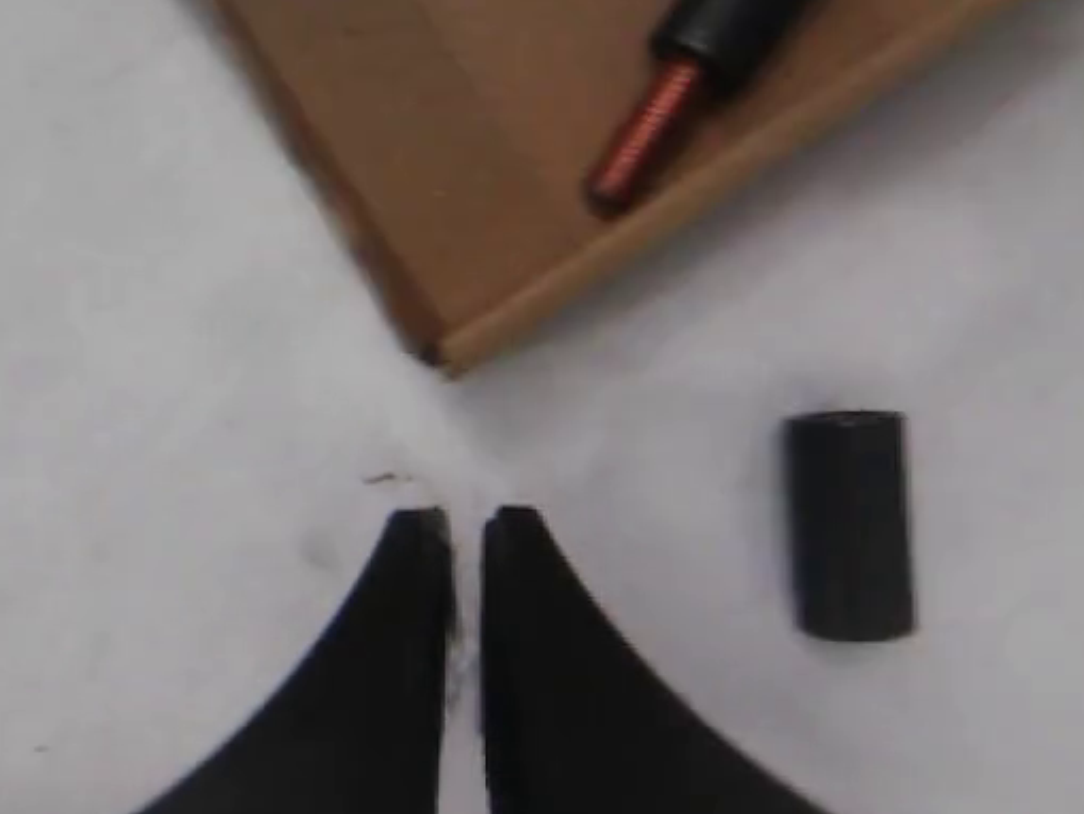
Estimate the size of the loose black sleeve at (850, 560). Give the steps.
Physical span ≈ 3.6 cm
Edge pixels: (841, 413), (855, 642)
Span in pixels = sqrt((855 - 841)^2 + (642 - 413)^2) = 229 px
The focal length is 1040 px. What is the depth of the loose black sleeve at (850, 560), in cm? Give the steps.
Depth = focal length * physical span / span in pixels = 1040 * 3.6 / 229 = 16.3 cm
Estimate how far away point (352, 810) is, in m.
0.06
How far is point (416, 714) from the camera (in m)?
0.08
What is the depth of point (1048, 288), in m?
0.18
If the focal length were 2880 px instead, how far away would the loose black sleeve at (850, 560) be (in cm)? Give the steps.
Depth = focal length * physical span / span in pixels = 2880 * 3.6 / 229 = 45.3 cm
